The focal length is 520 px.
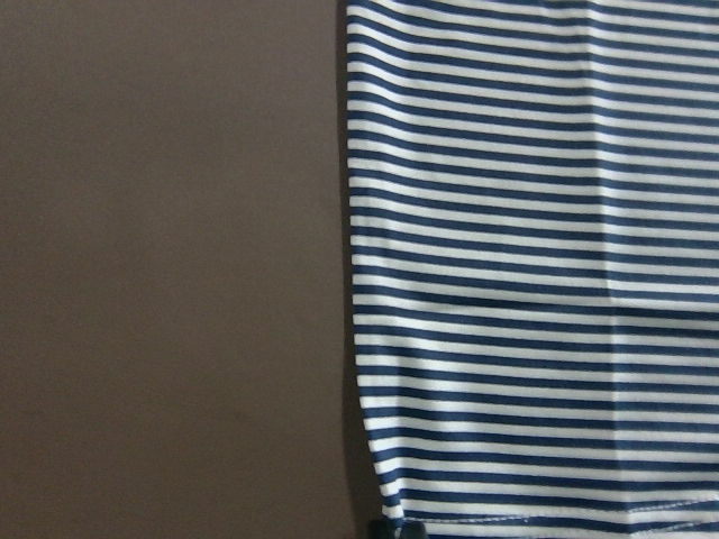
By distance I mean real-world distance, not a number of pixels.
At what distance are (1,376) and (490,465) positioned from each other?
15.6 centimetres

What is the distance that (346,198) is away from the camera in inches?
6.77

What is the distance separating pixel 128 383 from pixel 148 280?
3.3 cm

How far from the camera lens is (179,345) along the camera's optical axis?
165 millimetres

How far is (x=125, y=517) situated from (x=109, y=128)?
0.12 metres

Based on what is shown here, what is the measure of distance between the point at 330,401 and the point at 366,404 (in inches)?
0.45

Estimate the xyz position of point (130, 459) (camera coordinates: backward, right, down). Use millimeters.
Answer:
(-161, -71, 58)

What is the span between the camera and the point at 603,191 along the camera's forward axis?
17.9 centimetres

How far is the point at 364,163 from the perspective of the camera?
6.80 inches

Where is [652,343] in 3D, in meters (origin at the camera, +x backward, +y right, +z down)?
(-0.176, 0.098, 0.024)

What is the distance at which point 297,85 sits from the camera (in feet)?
0.57

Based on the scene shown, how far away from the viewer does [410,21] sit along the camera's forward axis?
0.18 meters

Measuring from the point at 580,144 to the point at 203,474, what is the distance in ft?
0.54

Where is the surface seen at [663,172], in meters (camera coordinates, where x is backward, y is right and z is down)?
(-0.182, 0.106, -0.035)

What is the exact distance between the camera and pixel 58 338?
0.16 meters

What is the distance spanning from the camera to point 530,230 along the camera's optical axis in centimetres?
17.6

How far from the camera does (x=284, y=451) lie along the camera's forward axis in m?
0.16

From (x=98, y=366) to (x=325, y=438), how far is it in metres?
0.07
